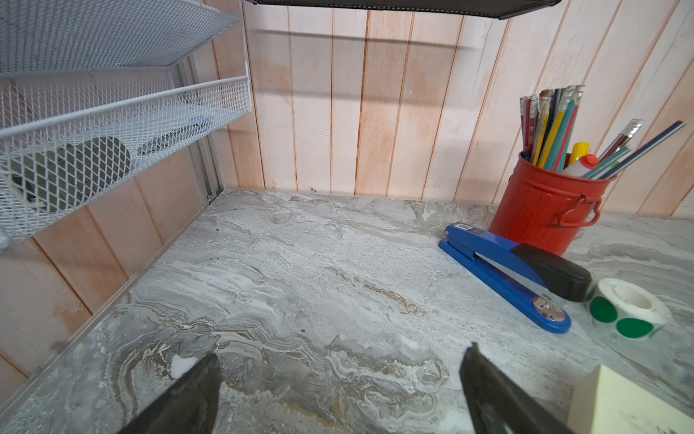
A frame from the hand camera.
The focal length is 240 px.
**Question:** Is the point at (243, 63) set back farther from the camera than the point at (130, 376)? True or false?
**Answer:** True

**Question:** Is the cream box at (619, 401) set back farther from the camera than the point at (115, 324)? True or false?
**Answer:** False

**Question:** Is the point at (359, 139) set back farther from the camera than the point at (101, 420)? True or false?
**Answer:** True

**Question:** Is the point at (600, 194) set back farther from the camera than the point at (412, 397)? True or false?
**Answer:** True

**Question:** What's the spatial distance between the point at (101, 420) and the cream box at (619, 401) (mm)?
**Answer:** 363 mm

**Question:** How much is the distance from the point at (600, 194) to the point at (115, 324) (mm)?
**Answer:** 514 mm

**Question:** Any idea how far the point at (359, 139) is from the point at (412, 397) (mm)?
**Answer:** 351 mm

